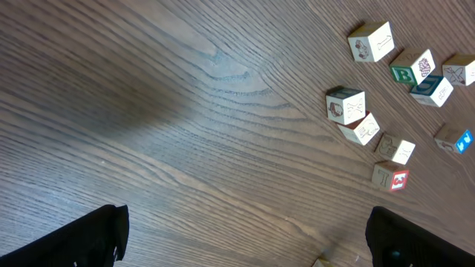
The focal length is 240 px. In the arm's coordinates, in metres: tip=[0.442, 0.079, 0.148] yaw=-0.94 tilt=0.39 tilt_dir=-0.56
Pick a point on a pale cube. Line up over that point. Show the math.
Pale cube: pixel (369, 40)
Spot straight below the gripper: (180, 121)
Error right in the picture ≈ 0.193 m
Error up in the picture ≈ 0.078 m
Picture right, in the arm's axes = (cos(yaw), sin(yaw)) = (cos(-0.94), sin(-0.94)) = (0.590, -0.808)
Picture up, in the arm's axes = (-sin(yaw), cos(yaw)) = (0.808, 0.590)
Move = error right × picture right + error up × picture up = 0.193 × (0.590, -0.808) + 0.078 × (0.808, 0.590) = (0.177, -0.110) m
New position = tip + move = (0.442, 0.079) + (0.177, -0.110) = (0.619, -0.031) m
Distance to move = √(0.177² + (-0.110)²) = 0.208 m
Lined up before the move (within 0.02 m)? 0.208 ≥ 0.02, so no
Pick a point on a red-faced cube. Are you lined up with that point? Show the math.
Red-faced cube: pixel (391, 173)
Spot straight below the gripper: (180, 121)
Error right in the picture ≈ 0.278 m
Error up in the picture ≈ -0.091 m
Picture right, in the arm's axes = (cos(yaw), sin(yaw)) = (cos(-0.94), sin(-0.94)) = (0.590, -0.808)
Picture up, in the arm's axes = (-sin(yaw), cos(yaw)) = (0.808, 0.590)
Move = error right × picture right + error up × picture up = 0.278 × (0.590, -0.808) + (-0.091) × (0.808, 0.590) = (0.090, -0.278) m
New position = tip + move = (0.442, 0.079) + (0.090, -0.278) = (0.532, -0.199) m
Distance to move = √(0.090² + (-0.278)²) = 0.292 m
Lined up (within 0.02 m)? 0.292 ≥ 0.02, so no
